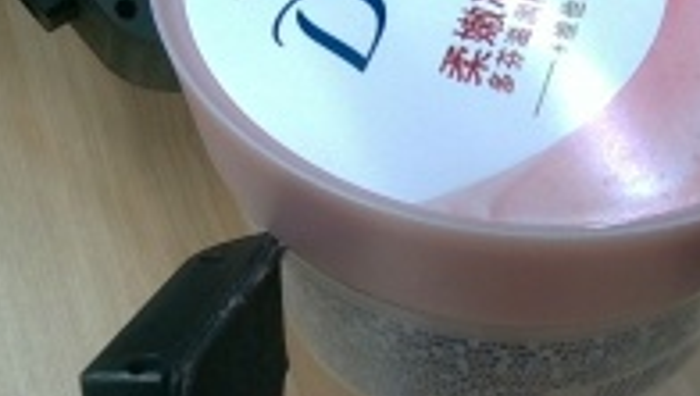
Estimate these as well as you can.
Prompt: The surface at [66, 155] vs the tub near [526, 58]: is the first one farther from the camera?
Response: Yes.

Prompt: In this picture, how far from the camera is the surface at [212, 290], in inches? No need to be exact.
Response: Maybe 3 in.

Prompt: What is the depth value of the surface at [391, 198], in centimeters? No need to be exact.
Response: 7 cm, roughly.

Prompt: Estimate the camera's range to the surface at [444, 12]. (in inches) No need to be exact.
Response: 3 in from the camera.

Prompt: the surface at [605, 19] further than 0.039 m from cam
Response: Yes.

